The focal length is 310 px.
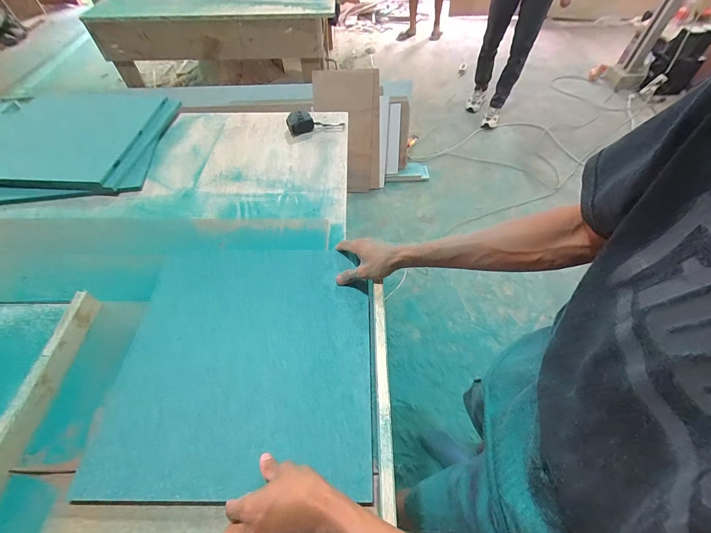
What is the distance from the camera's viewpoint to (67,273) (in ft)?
2.06

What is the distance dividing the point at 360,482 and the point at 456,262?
1.100ft

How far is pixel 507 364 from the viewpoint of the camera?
0.48 metres

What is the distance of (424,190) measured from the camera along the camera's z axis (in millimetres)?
1886

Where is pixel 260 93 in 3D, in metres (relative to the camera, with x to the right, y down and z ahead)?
(-0.527, -0.958, 1.718)

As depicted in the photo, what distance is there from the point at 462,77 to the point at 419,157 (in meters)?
1.00

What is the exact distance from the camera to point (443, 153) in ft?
6.78

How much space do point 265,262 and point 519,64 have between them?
2.15 meters

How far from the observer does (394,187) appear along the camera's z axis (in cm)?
189.9

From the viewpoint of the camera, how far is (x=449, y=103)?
7.585 feet

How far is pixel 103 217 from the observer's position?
714 mm

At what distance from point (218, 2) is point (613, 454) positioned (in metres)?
2.22

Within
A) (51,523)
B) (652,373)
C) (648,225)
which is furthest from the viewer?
(51,523)

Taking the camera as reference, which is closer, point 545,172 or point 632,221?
point 632,221

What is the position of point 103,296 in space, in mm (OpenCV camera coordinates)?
(-479, 58, 590)

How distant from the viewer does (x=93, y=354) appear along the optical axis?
0.52 meters

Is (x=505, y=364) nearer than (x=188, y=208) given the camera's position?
Yes

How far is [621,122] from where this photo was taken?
6.688 feet

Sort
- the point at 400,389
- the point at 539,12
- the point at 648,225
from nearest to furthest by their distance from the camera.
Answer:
the point at 648,225, the point at 400,389, the point at 539,12

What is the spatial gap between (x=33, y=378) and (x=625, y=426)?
0.73 metres

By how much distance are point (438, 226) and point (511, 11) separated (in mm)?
1227

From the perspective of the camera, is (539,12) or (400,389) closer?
(400,389)

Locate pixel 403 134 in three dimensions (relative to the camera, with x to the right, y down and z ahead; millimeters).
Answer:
(275, -760, 1788)
